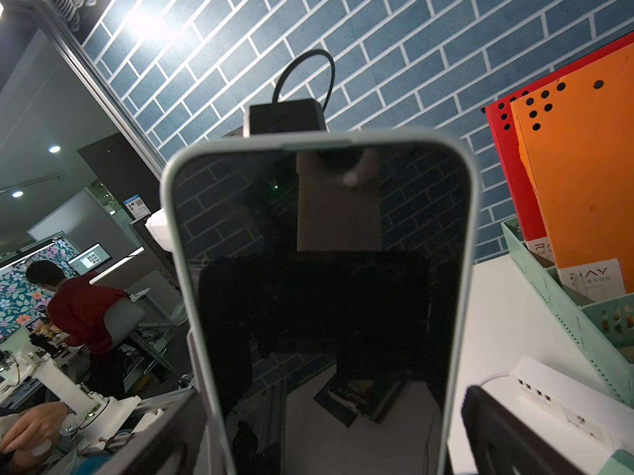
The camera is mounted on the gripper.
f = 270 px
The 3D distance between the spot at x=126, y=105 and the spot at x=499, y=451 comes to 84.9 cm.
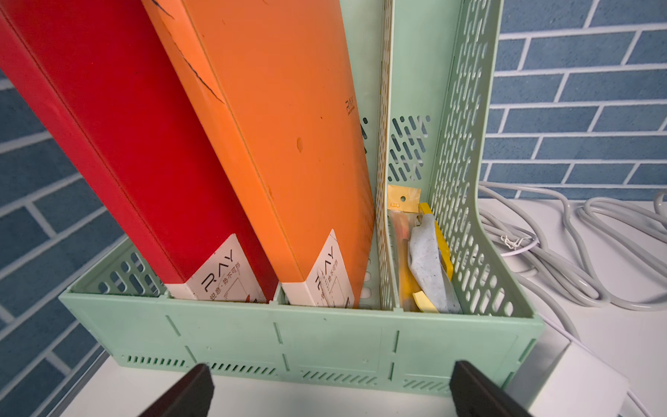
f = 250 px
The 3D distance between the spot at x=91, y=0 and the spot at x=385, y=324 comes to 23.1 cm.
